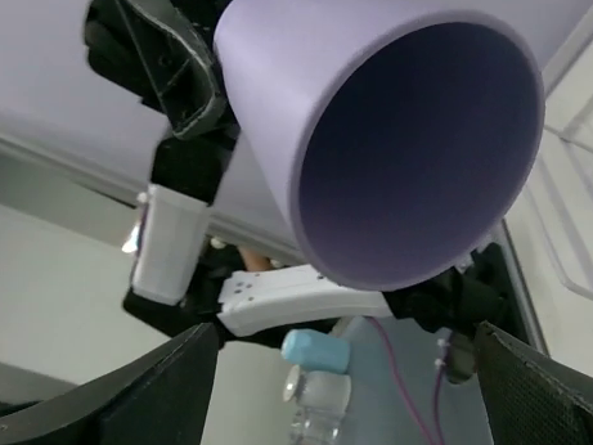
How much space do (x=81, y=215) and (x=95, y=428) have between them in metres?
2.87

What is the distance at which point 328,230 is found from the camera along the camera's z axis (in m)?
0.16

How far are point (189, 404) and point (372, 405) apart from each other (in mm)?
694

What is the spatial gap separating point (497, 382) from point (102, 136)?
2.507ft

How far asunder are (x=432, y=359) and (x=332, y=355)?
0.27 metres

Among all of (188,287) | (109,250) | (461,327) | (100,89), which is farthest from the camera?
(109,250)

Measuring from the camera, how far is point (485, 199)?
0.517ft

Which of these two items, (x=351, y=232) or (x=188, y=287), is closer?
(x=351, y=232)

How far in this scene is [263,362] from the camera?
2.46 metres

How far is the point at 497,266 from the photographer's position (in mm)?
560

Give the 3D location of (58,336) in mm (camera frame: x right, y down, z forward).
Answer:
(-997, 482, 2195)

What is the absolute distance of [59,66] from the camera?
73.2 centimetres

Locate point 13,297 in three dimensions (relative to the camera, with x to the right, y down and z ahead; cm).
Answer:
(-119.9, 32.4, 224.8)

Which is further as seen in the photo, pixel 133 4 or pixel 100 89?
pixel 100 89

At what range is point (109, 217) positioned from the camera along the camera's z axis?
278.9 cm

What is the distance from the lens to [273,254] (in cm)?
86.5

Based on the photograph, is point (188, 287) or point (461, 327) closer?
point (461, 327)

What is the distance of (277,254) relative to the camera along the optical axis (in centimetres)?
86.4

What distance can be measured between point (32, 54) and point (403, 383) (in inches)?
26.60

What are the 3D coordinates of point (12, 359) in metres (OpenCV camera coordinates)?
(-1.120, 0.544, 2.069)

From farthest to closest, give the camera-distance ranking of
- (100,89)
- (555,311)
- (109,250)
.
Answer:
(109,250), (100,89), (555,311)

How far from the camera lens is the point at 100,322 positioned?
2310 millimetres

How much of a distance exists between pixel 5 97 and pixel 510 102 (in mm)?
795
